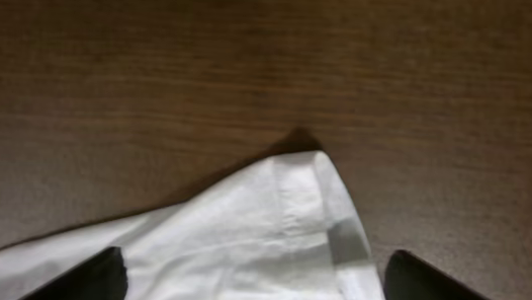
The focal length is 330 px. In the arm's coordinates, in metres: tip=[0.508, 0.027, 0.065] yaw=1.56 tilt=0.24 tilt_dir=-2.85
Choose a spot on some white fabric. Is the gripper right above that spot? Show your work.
White fabric: at (248, 257)
Where the gripper would land: (265, 188)
Gap right in the picture ≈ -0.009 m
Gap up in the picture ≈ -0.039 m
Picture right, in the arm's axes = (cos(yaw), sin(yaw)) = (cos(1.56), sin(1.56)) = (0.011, 1.000)
Picture up, in the arm's axes = (-sin(yaw), cos(yaw)) = (-1.000, 0.011)
Move = gap right × picture right + gap up × picture up = -0.009 × (0.011, 1.000) + (-0.039) × (-1.000, 0.011) = (0.039, -0.009) m
New position = tip + move = (0.508, 0.027) + (0.039, -0.009) = (0.547, 0.018) m
Distance to move = √(0.039² + (-0.009)²) = 0.040 m
Lined up (within 0.02 m)? 0.040 ≥ 0.02, so no
